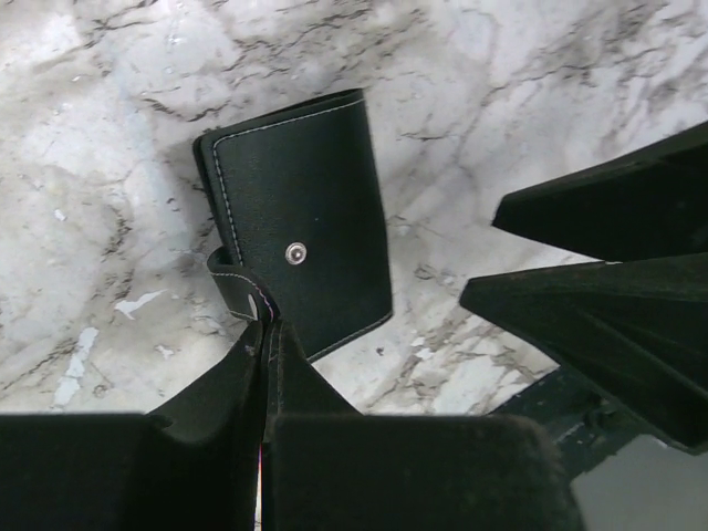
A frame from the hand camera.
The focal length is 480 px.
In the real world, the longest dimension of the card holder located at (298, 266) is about 103 millimetres.
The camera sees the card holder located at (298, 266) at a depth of 191 millimetres.
